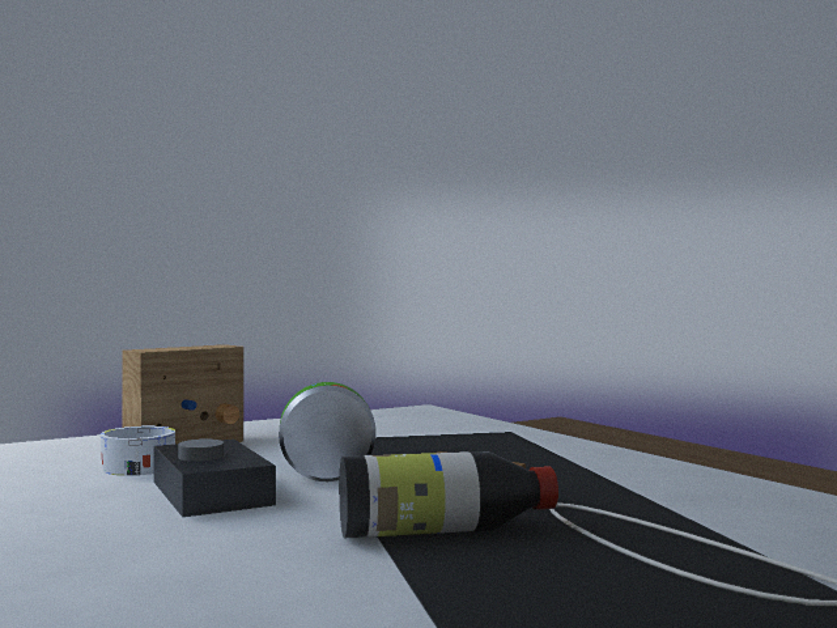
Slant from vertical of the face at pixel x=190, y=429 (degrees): 0
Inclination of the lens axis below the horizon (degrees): 2
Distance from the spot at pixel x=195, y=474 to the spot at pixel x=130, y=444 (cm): 15
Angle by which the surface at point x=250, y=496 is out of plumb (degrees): 0
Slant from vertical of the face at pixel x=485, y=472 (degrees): 41
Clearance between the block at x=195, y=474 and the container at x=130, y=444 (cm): 3
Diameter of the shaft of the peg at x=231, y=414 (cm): 2
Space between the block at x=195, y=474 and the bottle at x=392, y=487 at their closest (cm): 7
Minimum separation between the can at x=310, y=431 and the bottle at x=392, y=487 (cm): 12
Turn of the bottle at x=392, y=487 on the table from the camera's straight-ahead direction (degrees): 79
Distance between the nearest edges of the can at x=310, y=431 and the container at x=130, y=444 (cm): 11
